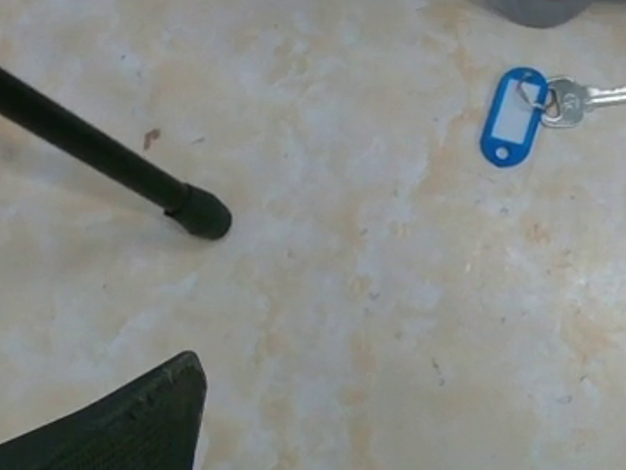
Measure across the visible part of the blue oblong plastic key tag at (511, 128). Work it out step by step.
Physical span ≈ 4.8 cm
Edges: (499, 165), (531, 69)
Span in the image = sqrt((531 - 499)^2 + (165 - 69)^2) = 101 px
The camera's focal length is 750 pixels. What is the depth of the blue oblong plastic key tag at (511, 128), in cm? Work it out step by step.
Depth = focal length * physical span / span in the image = 750 * 4.8 / 101 = 35.6 cm
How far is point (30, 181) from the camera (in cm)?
32.4
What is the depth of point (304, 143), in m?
0.33
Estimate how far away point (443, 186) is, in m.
0.33
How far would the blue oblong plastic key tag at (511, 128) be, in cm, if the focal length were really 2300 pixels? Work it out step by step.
Depth = focal length * physical span / span in the image = 2300 * 4.8 / 101 = 109.3 cm
